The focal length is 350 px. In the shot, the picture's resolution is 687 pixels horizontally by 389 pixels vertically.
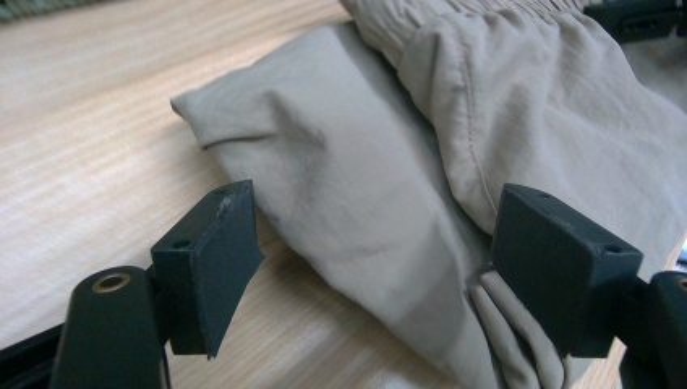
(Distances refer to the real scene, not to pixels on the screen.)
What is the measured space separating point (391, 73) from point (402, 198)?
79 millimetres

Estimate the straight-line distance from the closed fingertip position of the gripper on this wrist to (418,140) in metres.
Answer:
0.04

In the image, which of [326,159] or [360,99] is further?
[360,99]

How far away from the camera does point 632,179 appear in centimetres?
14.8

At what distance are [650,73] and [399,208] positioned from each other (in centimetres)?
20.4

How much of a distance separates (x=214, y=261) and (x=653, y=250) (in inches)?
6.48

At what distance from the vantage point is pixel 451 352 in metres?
0.12

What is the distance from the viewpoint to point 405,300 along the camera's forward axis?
9.9cm

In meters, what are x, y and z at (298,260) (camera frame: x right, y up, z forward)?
(-0.016, -0.023, 0.125)

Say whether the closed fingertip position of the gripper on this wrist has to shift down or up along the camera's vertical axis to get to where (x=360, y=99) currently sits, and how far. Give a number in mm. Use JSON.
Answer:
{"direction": "up", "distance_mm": 41}

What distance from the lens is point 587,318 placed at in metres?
0.07

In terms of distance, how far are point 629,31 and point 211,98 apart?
0.749 feet

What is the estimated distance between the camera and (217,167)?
0.429 ft

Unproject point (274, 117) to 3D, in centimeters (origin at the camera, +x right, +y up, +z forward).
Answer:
(-1.9, 2.1, 9.6)

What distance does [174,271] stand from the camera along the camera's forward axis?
0.07 m

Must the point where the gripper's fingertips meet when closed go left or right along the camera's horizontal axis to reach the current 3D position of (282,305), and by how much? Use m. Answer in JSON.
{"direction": "left", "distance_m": 0.030}

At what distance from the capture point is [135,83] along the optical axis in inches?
5.44

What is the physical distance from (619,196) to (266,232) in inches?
5.51

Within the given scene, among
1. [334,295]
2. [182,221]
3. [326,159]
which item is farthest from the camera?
[334,295]

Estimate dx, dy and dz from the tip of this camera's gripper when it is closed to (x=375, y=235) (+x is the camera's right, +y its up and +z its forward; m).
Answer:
(-0.001, -0.004, -0.015)

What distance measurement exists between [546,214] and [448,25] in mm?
87

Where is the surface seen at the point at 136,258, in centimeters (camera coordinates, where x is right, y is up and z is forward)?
(-6.5, -2.0, 11.0)

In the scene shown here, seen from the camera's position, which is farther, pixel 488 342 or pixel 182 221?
pixel 488 342

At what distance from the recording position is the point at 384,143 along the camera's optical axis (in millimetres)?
115

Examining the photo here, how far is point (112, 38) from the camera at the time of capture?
0.14 m

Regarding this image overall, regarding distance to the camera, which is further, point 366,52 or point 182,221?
point 366,52

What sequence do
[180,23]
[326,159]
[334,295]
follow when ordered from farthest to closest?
1. [180,23]
2. [334,295]
3. [326,159]
